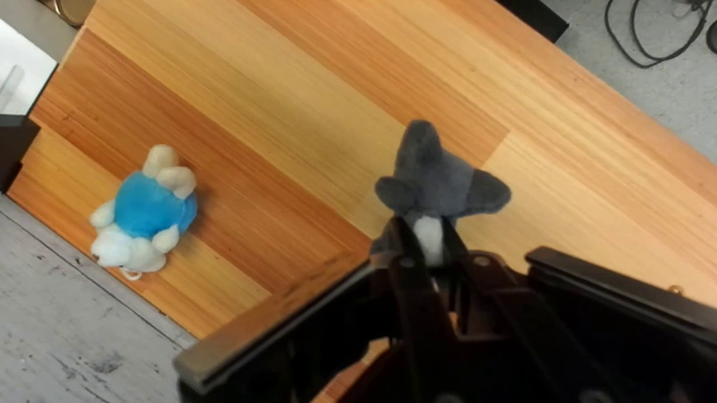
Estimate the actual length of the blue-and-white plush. Approximately 0.067m
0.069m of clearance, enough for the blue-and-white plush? Yes
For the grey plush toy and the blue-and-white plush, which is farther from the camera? The blue-and-white plush
